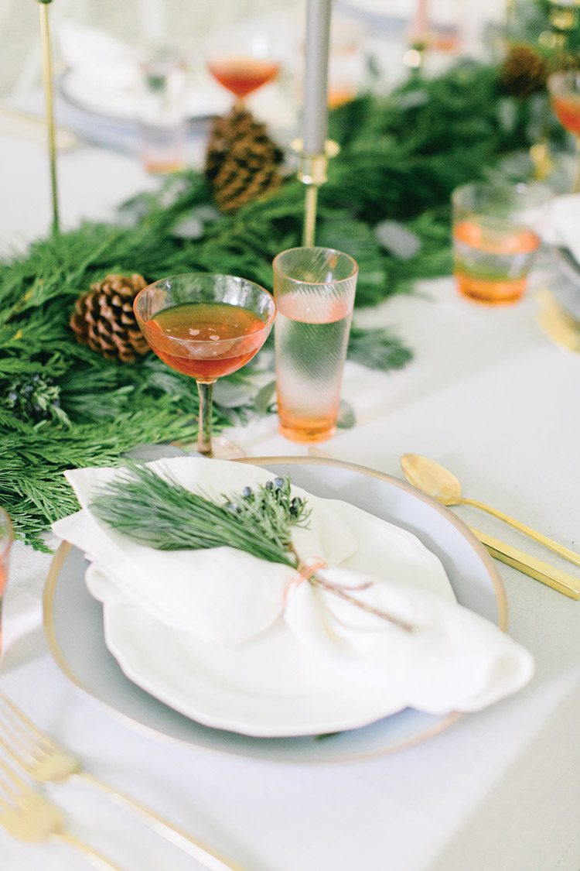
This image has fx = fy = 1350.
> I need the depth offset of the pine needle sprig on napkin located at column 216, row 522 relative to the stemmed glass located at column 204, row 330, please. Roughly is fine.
-13 centimetres.
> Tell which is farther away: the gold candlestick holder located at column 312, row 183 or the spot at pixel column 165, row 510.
The gold candlestick holder located at column 312, row 183.
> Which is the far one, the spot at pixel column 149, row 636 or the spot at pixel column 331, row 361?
The spot at pixel column 331, row 361.
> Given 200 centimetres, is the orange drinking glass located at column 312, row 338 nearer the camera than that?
Yes.
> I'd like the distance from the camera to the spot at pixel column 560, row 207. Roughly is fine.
122 centimetres.
